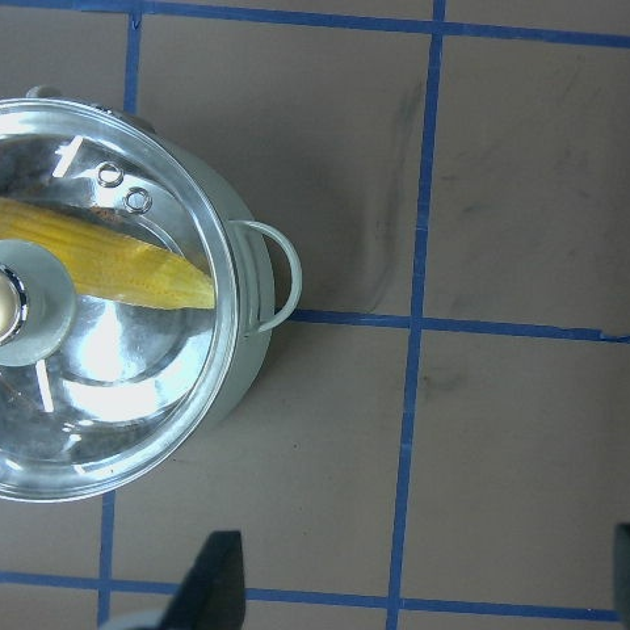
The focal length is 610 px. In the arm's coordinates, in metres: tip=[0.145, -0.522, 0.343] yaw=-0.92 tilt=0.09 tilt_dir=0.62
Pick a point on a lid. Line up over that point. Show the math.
Lid: at (96, 315)
Spot straight below the gripper: (393, 382)
Error right in the image ≈ -0.210 m
Error up in the image ≈ 0.059 m
Image right, in the arm's axes = (cos(yaw), sin(yaw)) = (cos(-0.92), sin(-0.92)) = (0.606, -0.796)
Image up, in the arm's axes = (-sin(yaw), cos(yaw)) = (0.796, 0.606)
Move = error right × image right + error up × image up = -0.210 × (0.606, -0.796) + 0.059 × (0.796, 0.606) = (-0.080, 0.203) m
Target = tip + move = (0.145, -0.522) + (-0.080, 0.203) = (0.065, -0.319) m
Length of the move = √((-0.080)² + 0.203²) = 0.218 m
Already lined up (within 0.02 m)? 0.218 ≥ 0.02, so no
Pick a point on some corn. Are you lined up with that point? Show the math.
Corn: at (110, 265)
Spot straight below the gripper: (393, 382)
Error right in the image ≈ -0.188 m
Error up in the image ≈ 0.093 m
Image right, in the arm's axes = (cos(yaw), sin(yaw)) = (cos(-0.92), sin(-0.92)) = (0.606, -0.796)
Image up, in the arm's axes = (-sin(yaw), cos(yaw)) = (0.796, 0.606)
Move = error right × image right + error up × image up = -0.188 × (0.606, -0.796) + 0.093 × (0.796, 0.606) = (-0.040, 0.206) m
Target = tip + move = (0.145, -0.522) + (-0.040, 0.206) = (0.105, -0.316) m
Length of the move = √((-0.040)² + 0.206²) = 0.210 m
Lined up (within 0.02 m)? 0.210 ≥ 0.02, so no
